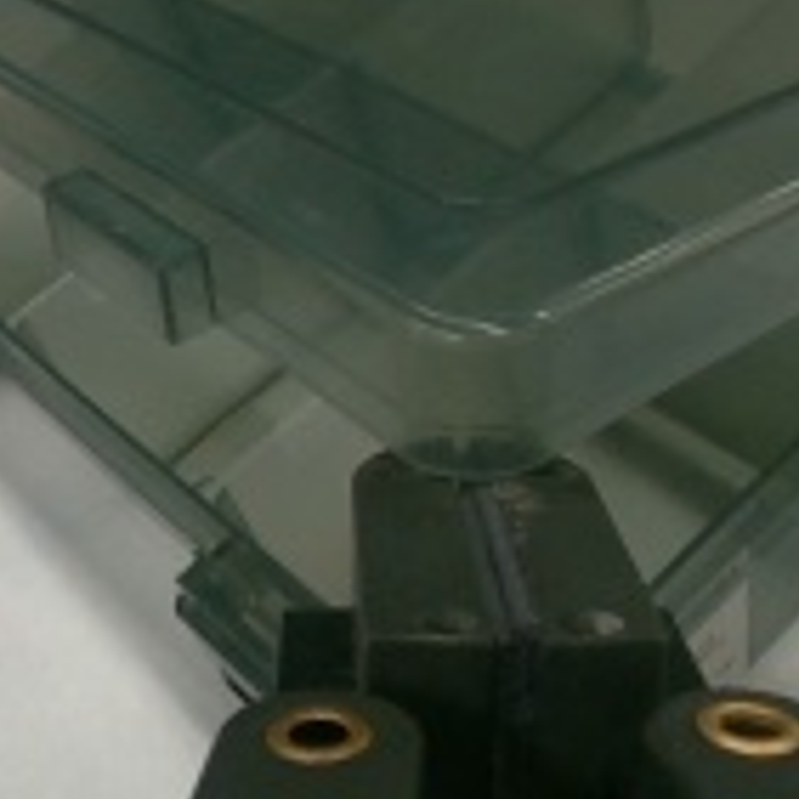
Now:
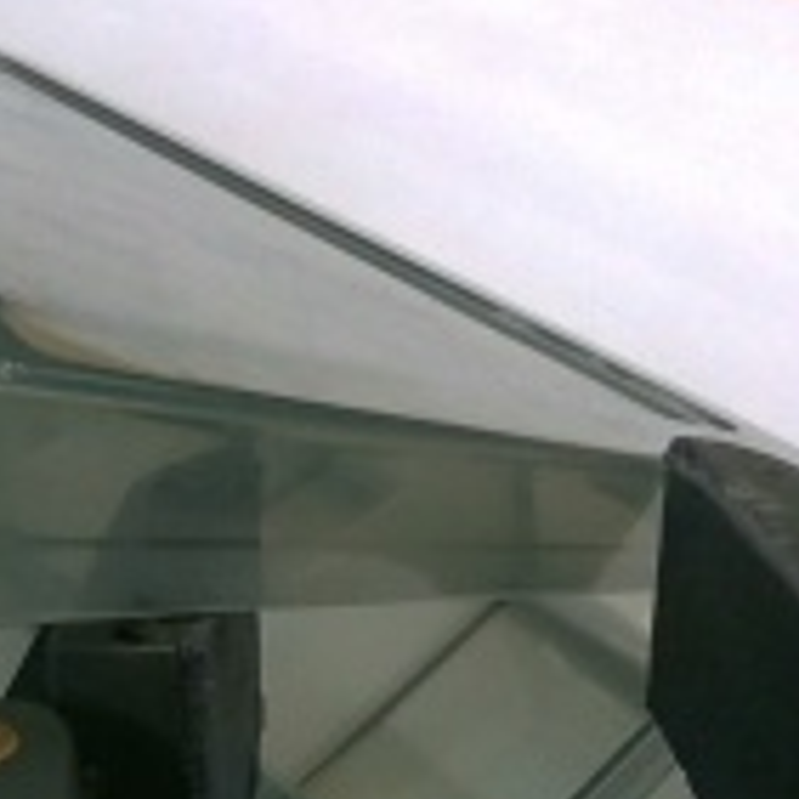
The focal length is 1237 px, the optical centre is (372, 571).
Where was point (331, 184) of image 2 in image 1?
out of view
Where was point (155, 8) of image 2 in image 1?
out of view
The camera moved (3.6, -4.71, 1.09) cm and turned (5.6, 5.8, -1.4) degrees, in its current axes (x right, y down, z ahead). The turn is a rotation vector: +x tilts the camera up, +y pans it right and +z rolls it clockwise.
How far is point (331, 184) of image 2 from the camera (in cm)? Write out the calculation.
Same point in image 1: out of view, so can't triangulate
Depth ≈ 28.8 cm
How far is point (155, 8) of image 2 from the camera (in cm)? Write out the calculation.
Same point in image 1: out of view, so can't triangulate
Depth ≈ 35.8 cm
